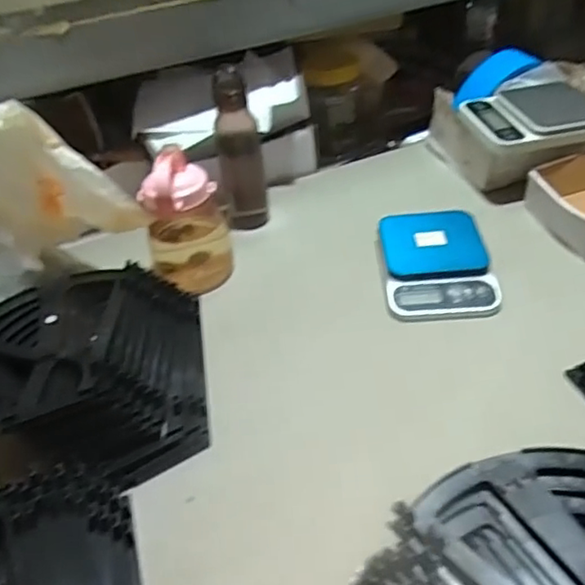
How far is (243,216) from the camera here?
0.986 metres

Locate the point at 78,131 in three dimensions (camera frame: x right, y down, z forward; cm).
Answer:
(-37.0, -27.8, 103.1)

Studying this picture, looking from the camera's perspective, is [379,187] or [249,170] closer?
[249,170]

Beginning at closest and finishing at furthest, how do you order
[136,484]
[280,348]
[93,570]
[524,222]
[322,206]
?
1. [93,570]
2. [136,484]
3. [280,348]
4. [524,222]
5. [322,206]

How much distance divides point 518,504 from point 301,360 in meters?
0.351

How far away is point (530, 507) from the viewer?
1.640 feet

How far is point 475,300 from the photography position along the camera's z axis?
0.799 m

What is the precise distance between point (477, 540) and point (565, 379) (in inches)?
10.46

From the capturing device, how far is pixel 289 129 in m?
1.055

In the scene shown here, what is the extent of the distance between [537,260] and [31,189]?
2.302 feet

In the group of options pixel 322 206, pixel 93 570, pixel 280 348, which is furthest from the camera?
pixel 322 206

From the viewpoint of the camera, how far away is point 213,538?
0.612 meters

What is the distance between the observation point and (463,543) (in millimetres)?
495

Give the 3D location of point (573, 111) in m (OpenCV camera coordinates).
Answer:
(0.439, -0.283, 0.936)

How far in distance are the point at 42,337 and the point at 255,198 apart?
40.5 cm

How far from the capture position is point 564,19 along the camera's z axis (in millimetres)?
1319

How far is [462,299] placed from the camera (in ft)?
2.624

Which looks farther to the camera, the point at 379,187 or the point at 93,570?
the point at 379,187

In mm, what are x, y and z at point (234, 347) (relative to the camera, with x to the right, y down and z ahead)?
(-78, 73, 796)

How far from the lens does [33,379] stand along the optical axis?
66.3cm

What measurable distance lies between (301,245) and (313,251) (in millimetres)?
24

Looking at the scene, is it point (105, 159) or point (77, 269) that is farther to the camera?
point (105, 159)

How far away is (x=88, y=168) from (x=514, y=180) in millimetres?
642
